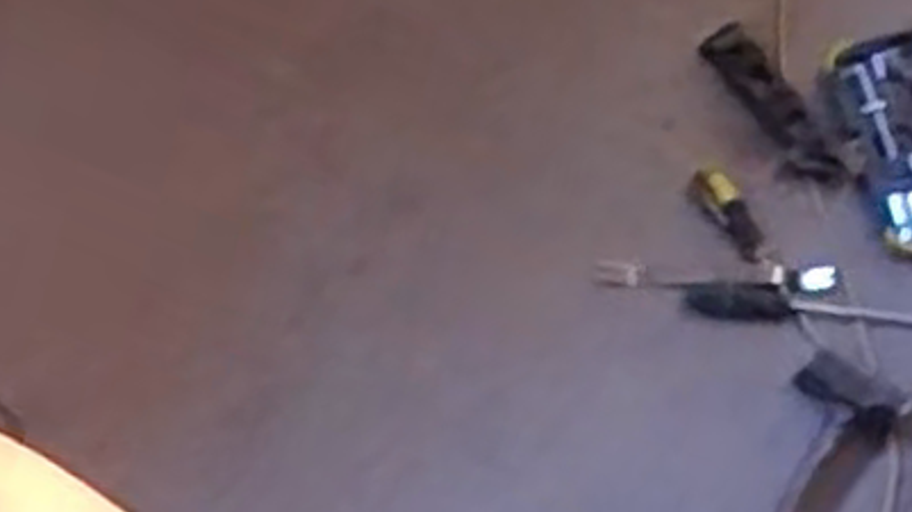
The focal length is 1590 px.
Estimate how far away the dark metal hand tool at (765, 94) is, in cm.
167.5
